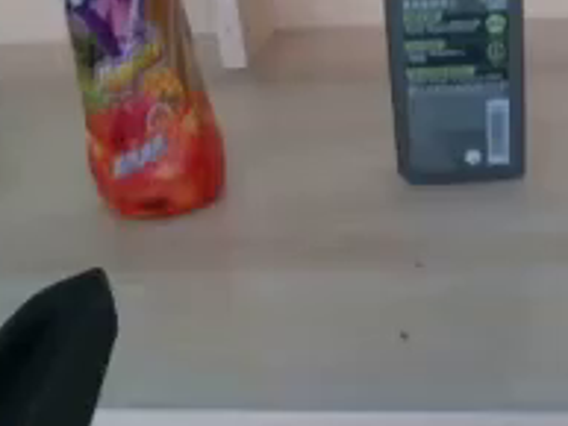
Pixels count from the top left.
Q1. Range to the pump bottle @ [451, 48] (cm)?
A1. 43.8 centimetres.

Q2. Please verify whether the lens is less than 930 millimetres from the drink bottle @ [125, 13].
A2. Yes.

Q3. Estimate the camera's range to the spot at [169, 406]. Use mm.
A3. 342 millimetres.

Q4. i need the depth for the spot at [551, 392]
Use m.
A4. 0.317 metres.

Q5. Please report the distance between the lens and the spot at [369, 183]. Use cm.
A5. 49.5 centimetres.

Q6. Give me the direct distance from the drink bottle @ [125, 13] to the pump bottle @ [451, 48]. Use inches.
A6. 5.5 inches.

